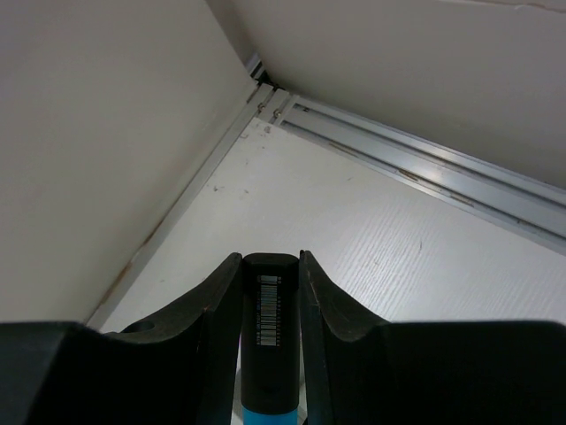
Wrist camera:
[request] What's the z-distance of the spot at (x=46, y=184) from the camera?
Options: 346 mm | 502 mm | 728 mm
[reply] 346 mm
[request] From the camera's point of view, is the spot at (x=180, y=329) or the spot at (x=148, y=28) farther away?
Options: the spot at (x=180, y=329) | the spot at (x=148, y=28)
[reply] the spot at (x=148, y=28)
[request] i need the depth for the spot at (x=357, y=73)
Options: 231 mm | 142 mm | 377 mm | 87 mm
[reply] 377 mm
